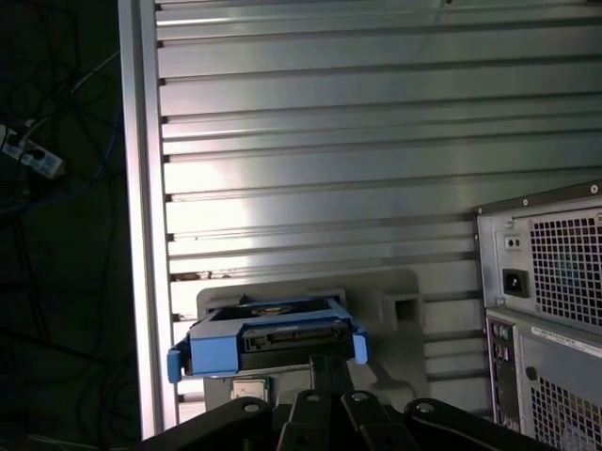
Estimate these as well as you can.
> Where along the depth axis is the disk located at (276,336), counting from the camera? Measure in centimeters. Leave out the unit.
22.0
> Tell me the distance between the camera and the surface at (120,437). Measure in centimeters. Leave out the unit.
116.6
> Find the depth of the surface at (251,172). Measure in centimeters. Leave out the unit.
37.6
> I'd like the distance from the camera to the surface at (28,65). Measure in centimeters. Leave out the unit.
118.2
